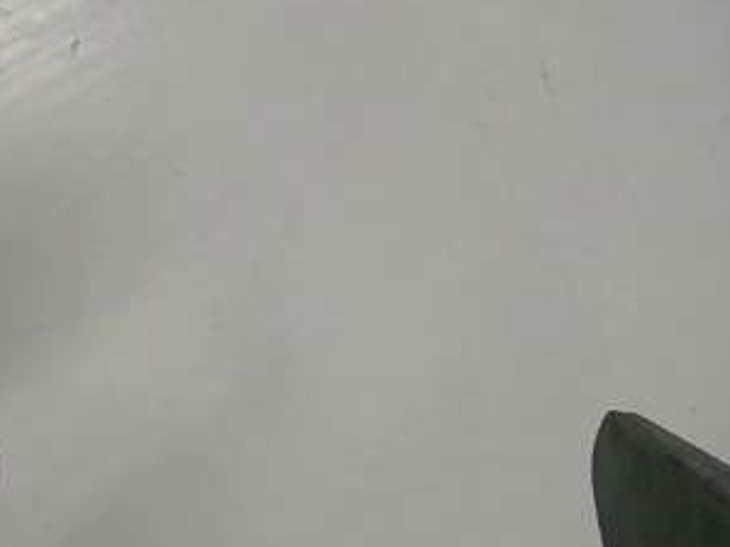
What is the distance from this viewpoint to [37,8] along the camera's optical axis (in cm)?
28.9

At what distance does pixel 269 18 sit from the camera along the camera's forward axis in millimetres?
343

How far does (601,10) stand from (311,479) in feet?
0.831

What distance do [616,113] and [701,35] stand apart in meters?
0.090

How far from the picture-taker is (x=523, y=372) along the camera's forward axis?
15.86 inches

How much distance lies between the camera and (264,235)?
0.331 metres

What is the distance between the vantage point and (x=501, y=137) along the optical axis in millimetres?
412

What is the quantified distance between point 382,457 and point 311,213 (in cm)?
8.4

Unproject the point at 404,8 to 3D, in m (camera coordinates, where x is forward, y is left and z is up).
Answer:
(0.385, -0.014, 0.095)

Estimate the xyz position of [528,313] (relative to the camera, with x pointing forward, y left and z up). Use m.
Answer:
(0.410, -0.062, -0.016)

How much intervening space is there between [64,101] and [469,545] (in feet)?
0.670

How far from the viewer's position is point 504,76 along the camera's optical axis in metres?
0.417

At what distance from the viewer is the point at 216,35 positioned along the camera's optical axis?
32.8 cm

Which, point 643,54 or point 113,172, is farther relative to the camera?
point 643,54

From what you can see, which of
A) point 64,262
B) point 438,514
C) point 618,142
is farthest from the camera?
point 618,142

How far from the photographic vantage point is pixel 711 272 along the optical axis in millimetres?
499

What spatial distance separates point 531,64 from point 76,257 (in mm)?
217

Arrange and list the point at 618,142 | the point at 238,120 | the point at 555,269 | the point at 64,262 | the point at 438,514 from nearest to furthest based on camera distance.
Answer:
1. the point at 64,262
2. the point at 238,120
3. the point at 438,514
4. the point at 555,269
5. the point at 618,142

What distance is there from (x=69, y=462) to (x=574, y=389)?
0.217 m

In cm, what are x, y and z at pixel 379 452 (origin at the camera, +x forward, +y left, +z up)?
(35.0, -0.5, -6.0)

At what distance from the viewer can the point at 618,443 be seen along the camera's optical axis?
5.39 inches

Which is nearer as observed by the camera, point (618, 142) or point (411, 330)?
point (411, 330)

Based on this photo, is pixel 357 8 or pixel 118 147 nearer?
pixel 118 147
